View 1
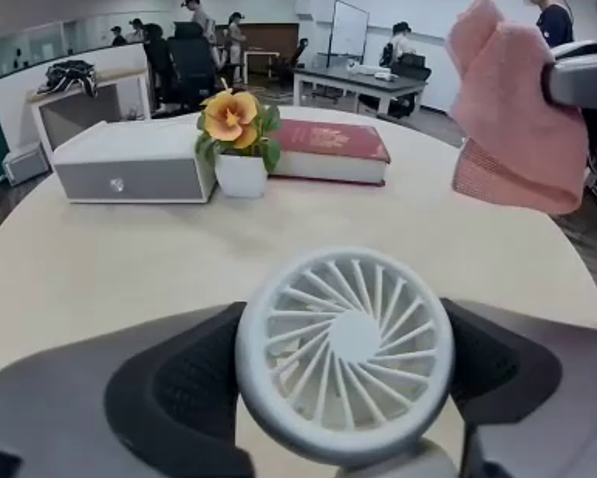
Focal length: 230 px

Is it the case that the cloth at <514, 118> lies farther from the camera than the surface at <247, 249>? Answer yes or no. no
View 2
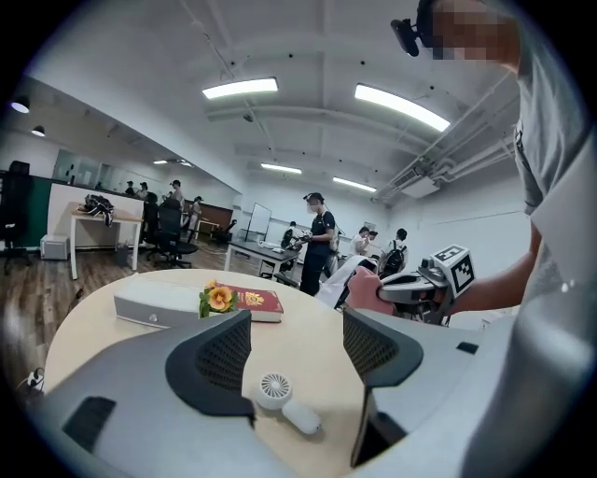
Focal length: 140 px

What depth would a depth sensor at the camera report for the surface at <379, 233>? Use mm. 4765 mm
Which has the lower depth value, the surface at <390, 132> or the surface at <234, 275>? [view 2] the surface at <234, 275>
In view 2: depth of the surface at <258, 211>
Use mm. 4421 mm
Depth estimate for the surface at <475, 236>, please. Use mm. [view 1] 285 mm
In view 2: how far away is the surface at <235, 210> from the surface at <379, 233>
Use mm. 5591 mm
